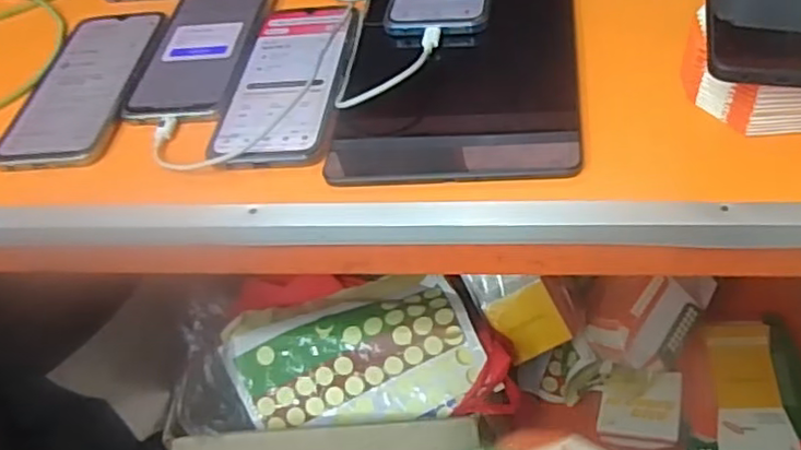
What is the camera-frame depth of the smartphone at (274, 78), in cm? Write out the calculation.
Opposite edges: (327, 9), (256, 166)
Actual size across the line of sight ≈ 12.8 cm
Size in the image = sqrt((327 - 256)^2 + (166 - 9)^2) = 172 px
Focal length ≈ 690 px
Distance = focal length * actual size / size in the image = 690 * 12.8 / 172 = 51.3 cm
